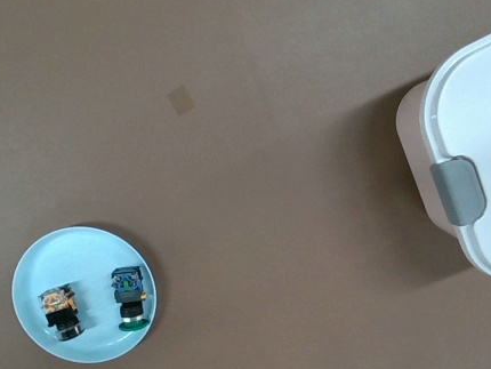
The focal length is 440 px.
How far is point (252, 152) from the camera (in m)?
0.55
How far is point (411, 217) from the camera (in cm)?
57.1
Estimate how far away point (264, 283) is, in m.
0.59
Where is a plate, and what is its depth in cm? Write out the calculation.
Pixel: (78, 255)
Edge pixels: (54, 354), (114, 235)
Apparent size = √((114 − 54)² + (354 − 235)²) = 133 px
True size ≈ 17.9 cm
Depth = focal length × true size ÷ apparent size = 440 × 17.9 ÷ 133 = 59.2 cm
